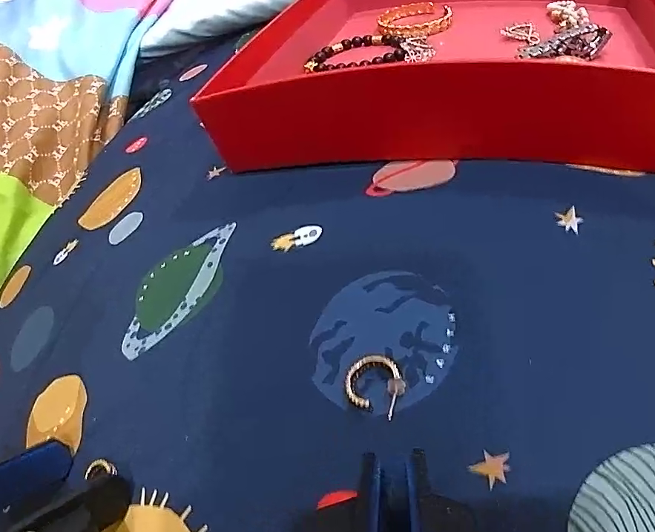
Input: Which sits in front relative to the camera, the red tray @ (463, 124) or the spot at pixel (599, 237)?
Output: The spot at pixel (599, 237)
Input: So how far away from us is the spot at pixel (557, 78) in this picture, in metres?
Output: About 0.144m
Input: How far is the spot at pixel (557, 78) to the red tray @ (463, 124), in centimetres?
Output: About 4.4cm
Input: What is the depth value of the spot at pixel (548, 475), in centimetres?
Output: About 10.3cm
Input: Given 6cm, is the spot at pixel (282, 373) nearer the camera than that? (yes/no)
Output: No
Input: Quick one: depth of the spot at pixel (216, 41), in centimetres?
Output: About 45.2cm
